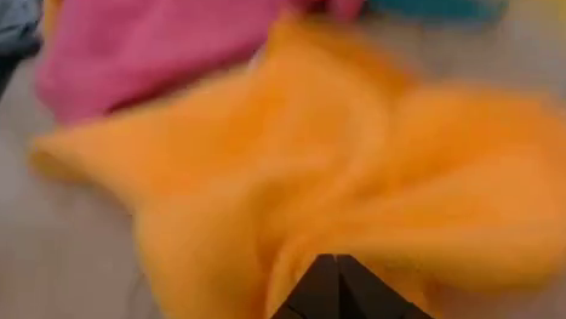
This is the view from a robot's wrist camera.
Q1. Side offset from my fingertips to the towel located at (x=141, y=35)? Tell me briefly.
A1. For the towel located at (x=141, y=35): 5.1 in to the left.

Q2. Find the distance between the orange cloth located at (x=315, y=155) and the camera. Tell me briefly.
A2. About 6.8 in.

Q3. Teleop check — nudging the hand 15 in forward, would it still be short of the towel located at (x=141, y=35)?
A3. Nope.

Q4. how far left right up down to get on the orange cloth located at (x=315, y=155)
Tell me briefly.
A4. Move the gripper 0.2 in to the left and 0.6 in up.

